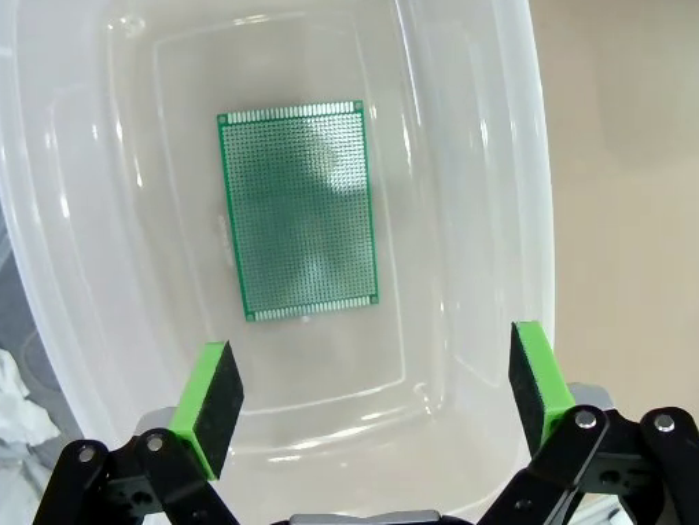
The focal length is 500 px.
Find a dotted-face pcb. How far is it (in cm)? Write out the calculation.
Pixel: (300, 209)
Edges: (289, 107), (311, 313)
Size in the image = sqrt((311 - 289)^2 + (313 - 107)^2) = 207 px
Physical size ≈ 12.1 cm
Depth = focal length * physical size / size in the image = 500 * 12.1 / 207 = 29.2 cm
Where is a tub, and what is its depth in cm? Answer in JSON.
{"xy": [526, 112], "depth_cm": 18.8}
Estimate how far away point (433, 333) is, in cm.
31.3
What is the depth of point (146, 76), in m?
0.253
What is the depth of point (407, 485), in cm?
33.5
